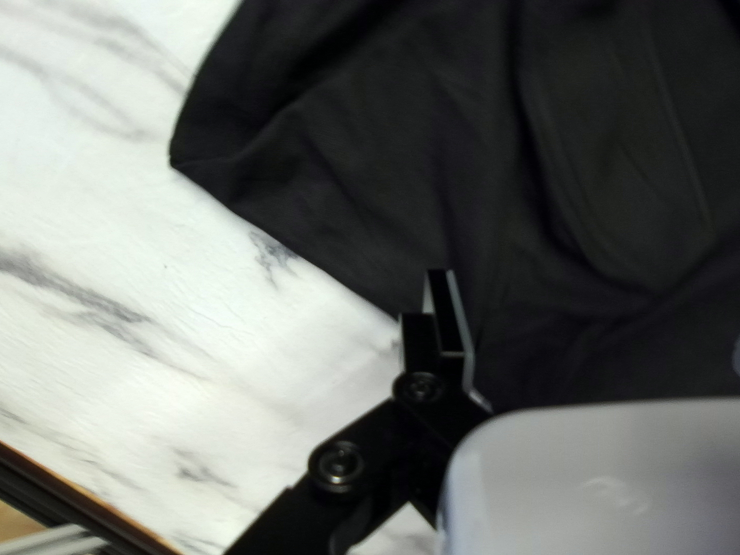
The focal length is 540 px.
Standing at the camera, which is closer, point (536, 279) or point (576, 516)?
point (576, 516)

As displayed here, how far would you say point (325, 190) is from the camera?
0.248 meters

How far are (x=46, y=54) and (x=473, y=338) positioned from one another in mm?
231

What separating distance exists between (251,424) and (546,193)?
0.218 m

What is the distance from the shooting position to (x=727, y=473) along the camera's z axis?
6.8cm

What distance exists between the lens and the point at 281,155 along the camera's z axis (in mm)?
240

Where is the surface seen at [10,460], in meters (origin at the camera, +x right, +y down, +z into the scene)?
(-0.237, 0.121, 0.358)

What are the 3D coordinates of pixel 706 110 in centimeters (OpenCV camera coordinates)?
(14.3, -7.1, 22.8)

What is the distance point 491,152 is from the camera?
0.238 meters

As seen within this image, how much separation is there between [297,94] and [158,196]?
88mm

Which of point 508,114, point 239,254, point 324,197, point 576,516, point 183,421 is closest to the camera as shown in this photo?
point 576,516

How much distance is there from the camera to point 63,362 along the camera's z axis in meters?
0.316

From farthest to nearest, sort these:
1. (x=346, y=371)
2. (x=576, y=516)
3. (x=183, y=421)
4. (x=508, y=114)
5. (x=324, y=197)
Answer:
(x=183, y=421) → (x=346, y=371) → (x=324, y=197) → (x=508, y=114) → (x=576, y=516)

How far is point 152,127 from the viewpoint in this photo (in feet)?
0.807

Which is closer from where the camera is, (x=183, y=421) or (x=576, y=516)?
(x=576, y=516)

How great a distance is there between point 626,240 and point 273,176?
16.5cm

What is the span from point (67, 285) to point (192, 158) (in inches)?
4.37

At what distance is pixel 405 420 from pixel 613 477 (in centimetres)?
4.2

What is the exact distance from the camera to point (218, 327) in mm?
298

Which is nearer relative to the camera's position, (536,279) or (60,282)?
(536,279)

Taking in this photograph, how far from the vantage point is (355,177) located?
0.801 ft

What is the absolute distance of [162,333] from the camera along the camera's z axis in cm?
30.2

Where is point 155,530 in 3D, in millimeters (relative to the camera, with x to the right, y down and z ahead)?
(-153, 181, 387)
